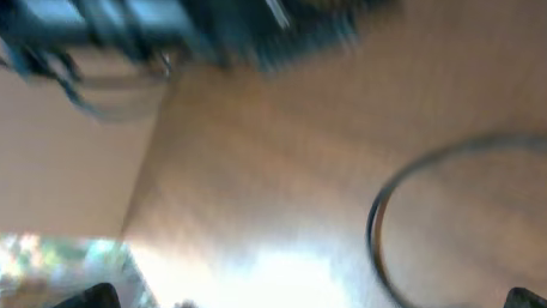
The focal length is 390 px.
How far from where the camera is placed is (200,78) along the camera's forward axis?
75.0 cm

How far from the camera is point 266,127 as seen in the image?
1.768 feet

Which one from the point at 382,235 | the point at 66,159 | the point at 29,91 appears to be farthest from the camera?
the point at 66,159

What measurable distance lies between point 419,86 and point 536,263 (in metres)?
0.18

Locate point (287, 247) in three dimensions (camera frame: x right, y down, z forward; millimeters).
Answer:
(17, 108, 447)

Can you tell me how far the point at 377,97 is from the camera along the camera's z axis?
39.1cm

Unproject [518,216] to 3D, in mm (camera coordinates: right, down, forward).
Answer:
(176, 44, 260)

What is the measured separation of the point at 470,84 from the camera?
0.31m

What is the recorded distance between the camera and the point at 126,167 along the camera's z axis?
88.8 centimetres

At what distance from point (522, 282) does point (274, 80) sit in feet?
1.29

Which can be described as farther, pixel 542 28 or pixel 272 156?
pixel 272 156

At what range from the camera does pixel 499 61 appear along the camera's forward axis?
11.70 inches

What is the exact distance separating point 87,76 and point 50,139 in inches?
5.62

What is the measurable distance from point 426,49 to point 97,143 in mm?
707

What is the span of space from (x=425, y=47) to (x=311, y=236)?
22.5 cm

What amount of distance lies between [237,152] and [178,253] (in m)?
0.21

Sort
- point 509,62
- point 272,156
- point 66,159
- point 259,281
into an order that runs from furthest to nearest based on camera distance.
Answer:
1. point 66,159
2. point 272,156
3. point 259,281
4. point 509,62

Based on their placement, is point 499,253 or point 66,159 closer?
point 499,253

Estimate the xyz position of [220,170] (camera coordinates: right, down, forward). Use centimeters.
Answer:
(-8.0, 2.7, 61.2)

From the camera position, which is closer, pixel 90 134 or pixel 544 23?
pixel 544 23

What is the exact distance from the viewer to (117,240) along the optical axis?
913 mm

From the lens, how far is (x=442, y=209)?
307mm

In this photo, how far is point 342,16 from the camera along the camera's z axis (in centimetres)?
17.2
